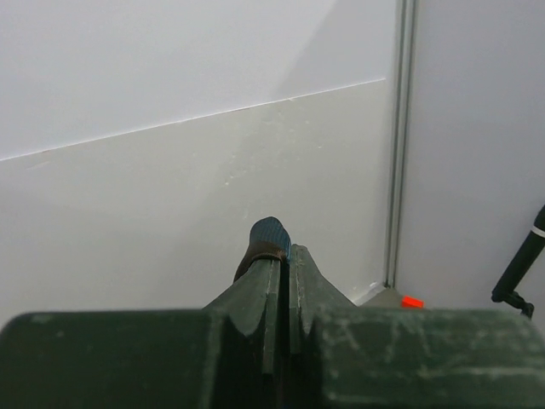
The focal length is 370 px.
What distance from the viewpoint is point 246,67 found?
1.981 feet

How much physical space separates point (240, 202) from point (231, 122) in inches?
5.87

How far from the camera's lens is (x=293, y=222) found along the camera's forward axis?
2.566 ft

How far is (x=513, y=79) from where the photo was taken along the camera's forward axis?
64.4cm

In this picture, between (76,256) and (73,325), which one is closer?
(73,325)

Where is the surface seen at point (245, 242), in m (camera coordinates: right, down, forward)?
(-0.052, 0.074, 0.726)

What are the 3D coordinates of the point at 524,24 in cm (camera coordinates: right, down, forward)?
(43.2, -30.9, 60.5)

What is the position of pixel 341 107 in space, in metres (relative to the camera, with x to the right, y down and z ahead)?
(0.144, -0.200, 0.755)

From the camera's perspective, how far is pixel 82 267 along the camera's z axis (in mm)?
560

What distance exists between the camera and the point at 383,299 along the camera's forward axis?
1011mm

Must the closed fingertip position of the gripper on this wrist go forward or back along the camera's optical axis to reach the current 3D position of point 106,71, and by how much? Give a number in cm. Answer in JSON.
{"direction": "forward", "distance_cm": 34.3}

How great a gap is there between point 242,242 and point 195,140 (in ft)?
0.740

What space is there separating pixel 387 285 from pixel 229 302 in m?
1.063

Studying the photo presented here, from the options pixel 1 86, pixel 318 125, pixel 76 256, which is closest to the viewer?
pixel 1 86

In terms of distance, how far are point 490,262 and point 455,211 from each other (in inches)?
5.29

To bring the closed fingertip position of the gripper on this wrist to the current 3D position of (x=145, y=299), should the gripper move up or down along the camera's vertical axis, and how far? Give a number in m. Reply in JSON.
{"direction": "down", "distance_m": 0.144}

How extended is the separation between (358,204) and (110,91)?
59.3cm

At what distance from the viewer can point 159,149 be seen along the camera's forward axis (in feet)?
1.869

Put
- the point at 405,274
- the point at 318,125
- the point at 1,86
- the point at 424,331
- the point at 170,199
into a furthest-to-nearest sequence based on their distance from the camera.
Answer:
the point at 405,274 > the point at 318,125 > the point at 170,199 > the point at 1,86 > the point at 424,331

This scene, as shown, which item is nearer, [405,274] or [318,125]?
[318,125]

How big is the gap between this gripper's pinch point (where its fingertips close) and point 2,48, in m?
0.458

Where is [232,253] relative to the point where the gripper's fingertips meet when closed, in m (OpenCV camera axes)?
(-0.080, 0.076, 0.566)

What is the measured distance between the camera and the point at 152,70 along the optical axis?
524 mm

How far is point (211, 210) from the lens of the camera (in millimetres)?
657

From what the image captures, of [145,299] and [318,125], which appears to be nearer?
[145,299]

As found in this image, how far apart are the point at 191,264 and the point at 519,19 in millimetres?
716

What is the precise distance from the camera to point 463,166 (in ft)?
2.545
